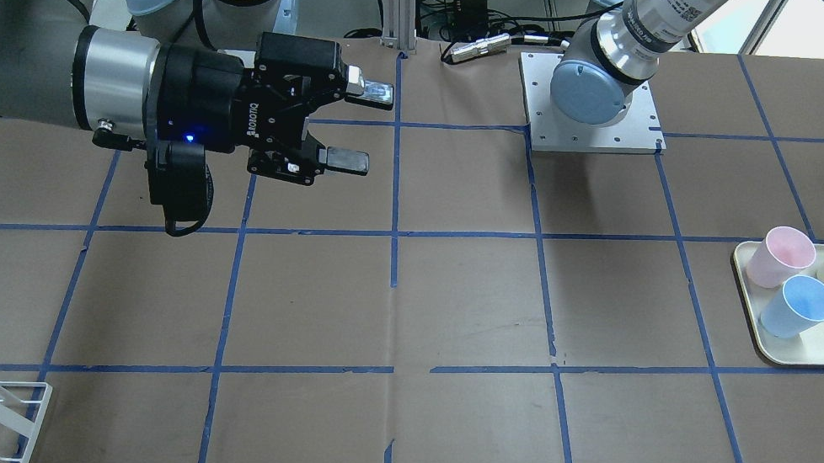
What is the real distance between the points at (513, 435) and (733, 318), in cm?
40.3
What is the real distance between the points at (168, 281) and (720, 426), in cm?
84.6
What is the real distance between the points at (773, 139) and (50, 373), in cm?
128.1
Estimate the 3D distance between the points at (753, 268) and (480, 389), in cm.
48.3
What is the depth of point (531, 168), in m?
1.049
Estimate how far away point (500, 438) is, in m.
0.807
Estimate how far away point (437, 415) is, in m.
0.825
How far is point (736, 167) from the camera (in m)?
1.082
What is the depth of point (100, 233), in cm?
94.3
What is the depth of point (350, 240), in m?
0.956
